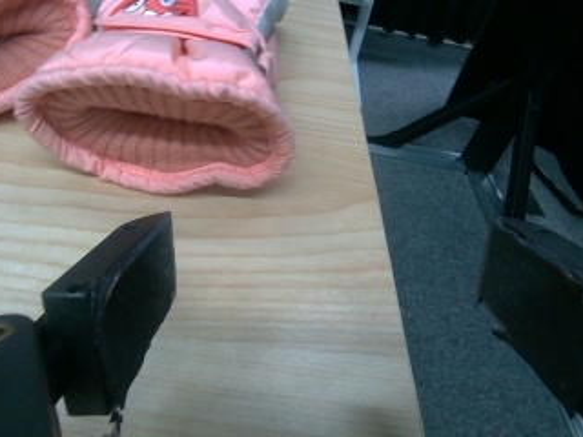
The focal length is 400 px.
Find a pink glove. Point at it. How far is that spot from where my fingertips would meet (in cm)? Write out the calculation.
Where the fingertips would meet: at (318, 241), depth: about 11.2 cm
Pink glove: at (150, 106), depth: about 14.0 cm
Forward = object depth - fingertip depth = 14.0 - 11.2 = 2.8 cm
Right of the fingertips: about -5.7 cm
Down from the fingertips: about -4.6 cm
Straight-line distance = sqrt(forward^2 + right^2 + down^2) = sqrt(2.8^2 + (-5.7)^2 + (-4.6)^2) = 7.8 cm
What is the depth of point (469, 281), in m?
0.986
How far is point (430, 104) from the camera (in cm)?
158.4
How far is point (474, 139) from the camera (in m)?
1.278
